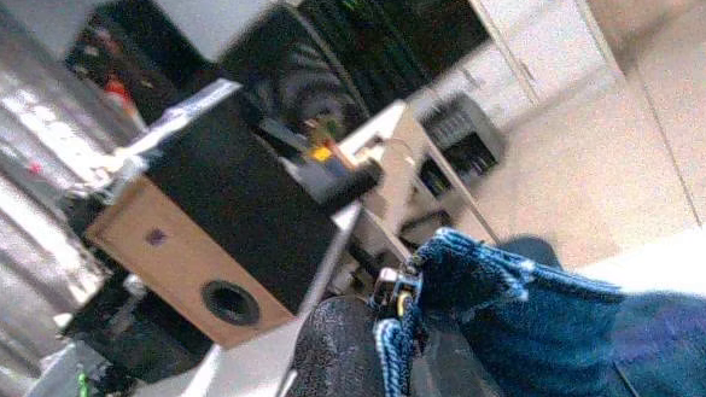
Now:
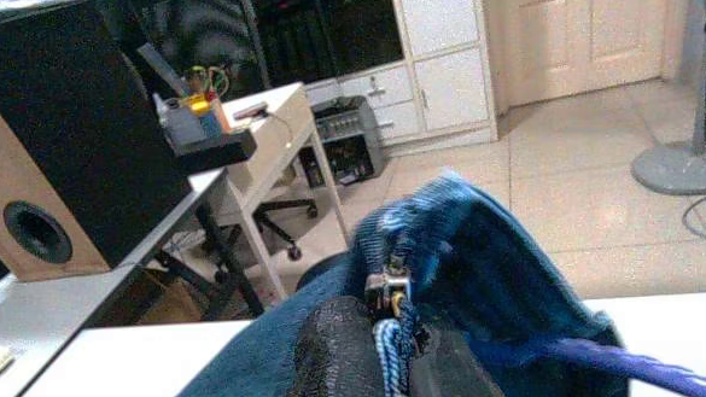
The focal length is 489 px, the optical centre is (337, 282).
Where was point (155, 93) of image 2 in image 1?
[282, 157]
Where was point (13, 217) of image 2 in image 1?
[210, 296]
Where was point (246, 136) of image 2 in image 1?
[373, 167]
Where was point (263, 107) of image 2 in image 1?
[377, 136]
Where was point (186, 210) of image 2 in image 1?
[341, 249]
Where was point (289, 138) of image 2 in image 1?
[409, 155]
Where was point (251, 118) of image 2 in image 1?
[368, 148]
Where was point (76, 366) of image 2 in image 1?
out of view
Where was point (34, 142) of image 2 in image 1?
[213, 229]
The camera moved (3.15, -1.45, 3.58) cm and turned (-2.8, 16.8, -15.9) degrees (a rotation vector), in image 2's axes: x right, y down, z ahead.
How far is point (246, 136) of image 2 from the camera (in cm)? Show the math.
Same point in image 1: (373, 167)
Lens distortion: small
With the camera's turn undone = (373, 167) rotated by (2.8, -16.8, 15.9) degrees = (264, 135)
Shift in x = 264 - 246 = 18 px
Pixels from centre = 264 - 337 = -73 px
Depth = (focal length * move right - pixels from centre * move ahead) / shift = (489 * 3.15 - (-73) * 3.58) / 18 = (1540.35 - (-261.34)) / 18 = 1801.69 / 18 = 100.1 cm
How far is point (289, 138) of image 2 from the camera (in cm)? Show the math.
Same point in image 1: (409, 155)
Lens distortion: small
With the camera's turn undone = (409, 155) rotated by (2.8, -16.8, 15.9) degrees = (302, 136)
Shift in x = 302 - 289 = 13 px
Pixels from centre = 302 - 337 = -35 px
Depth = (focal length * move right - pixels from centre * move ahead) / shift = (489 * 3.15 - (-35) * 3.58) / 13 = (1540.35 - (-125.3)) / 13 = 1665.65 / 13 = 128.1 cm
